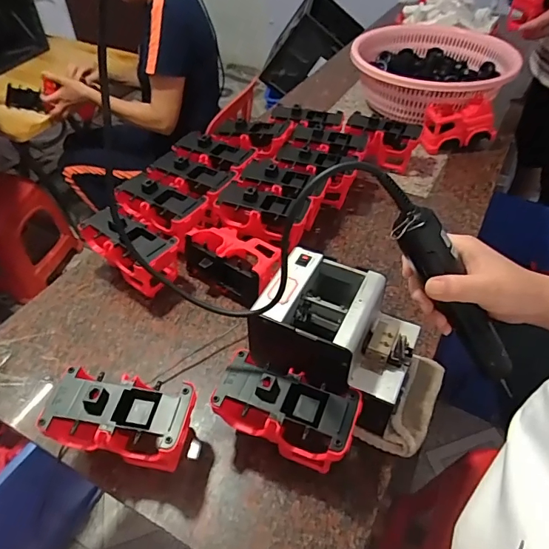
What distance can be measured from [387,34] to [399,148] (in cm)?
44.4

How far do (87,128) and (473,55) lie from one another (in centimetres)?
115.6

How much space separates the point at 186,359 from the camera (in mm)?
630

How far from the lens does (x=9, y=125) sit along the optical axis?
1.376 m

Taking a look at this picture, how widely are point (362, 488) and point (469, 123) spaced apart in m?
0.818

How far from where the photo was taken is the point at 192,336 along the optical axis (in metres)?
0.658

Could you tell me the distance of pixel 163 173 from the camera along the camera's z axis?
0.819m

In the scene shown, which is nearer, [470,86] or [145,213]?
[145,213]

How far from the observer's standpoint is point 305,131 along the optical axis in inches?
35.44

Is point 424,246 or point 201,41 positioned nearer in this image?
point 424,246

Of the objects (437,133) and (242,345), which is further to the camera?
(437,133)

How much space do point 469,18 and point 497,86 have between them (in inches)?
16.06

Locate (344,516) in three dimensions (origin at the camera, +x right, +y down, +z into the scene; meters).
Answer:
(0.075, 0.261, 0.481)

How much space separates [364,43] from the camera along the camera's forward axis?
1177mm

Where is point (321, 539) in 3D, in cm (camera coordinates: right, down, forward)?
(4.9, 27.8, 46.7)

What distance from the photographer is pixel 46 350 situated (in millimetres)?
637

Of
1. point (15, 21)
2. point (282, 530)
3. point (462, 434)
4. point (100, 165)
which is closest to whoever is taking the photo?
point (282, 530)

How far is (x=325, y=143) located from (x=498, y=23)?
0.728 meters

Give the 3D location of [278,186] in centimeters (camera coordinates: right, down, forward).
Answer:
(0.7, -15.3, 77.1)

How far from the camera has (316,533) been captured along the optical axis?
47.2cm

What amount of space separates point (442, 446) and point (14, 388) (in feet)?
3.531

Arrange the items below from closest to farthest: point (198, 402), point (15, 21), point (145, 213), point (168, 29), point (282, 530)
1. point (282, 530)
2. point (198, 402)
3. point (145, 213)
4. point (168, 29)
5. point (15, 21)

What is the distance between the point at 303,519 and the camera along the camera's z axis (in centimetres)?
48.3
